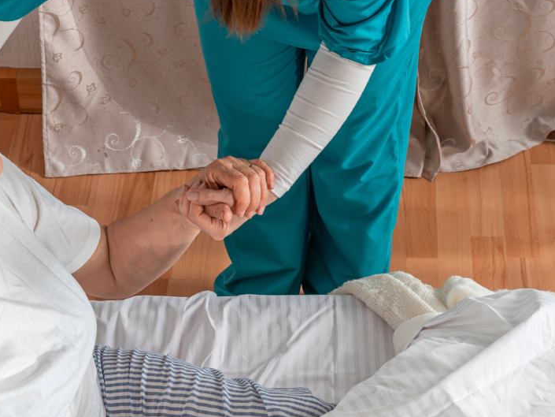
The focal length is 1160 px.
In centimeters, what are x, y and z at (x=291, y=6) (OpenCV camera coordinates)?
(2, -28, 162)

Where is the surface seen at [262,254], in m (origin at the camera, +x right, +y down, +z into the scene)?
(-0.03, 0.08, 2.16)

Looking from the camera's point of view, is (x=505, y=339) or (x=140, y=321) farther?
(x=140, y=321)

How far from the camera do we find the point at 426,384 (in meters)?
1.32

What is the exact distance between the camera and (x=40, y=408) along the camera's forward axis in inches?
53.7

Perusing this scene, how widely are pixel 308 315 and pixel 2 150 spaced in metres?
1.25

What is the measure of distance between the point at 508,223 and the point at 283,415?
115 cm

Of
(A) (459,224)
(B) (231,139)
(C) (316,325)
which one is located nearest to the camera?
(C) (316,325)

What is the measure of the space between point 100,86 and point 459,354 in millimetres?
1453

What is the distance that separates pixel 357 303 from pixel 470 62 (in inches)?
38.7

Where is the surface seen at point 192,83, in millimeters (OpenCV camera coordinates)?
(-192, -282, 2599)

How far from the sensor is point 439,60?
2.57m

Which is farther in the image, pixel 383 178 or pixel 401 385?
pixel 383 178

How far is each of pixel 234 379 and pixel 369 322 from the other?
0.80ft

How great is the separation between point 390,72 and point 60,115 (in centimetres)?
104

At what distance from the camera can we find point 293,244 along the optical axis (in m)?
2.13

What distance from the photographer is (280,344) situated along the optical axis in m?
1.68

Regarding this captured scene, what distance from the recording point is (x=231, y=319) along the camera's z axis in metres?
1.73

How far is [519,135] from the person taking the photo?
2.69 m

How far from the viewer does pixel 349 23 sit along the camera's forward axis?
1.56 m

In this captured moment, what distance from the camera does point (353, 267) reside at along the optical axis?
6.93 ft

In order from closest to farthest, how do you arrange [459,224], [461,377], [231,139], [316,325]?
[461,377] → [316,325] → [231,139] → [459,224]
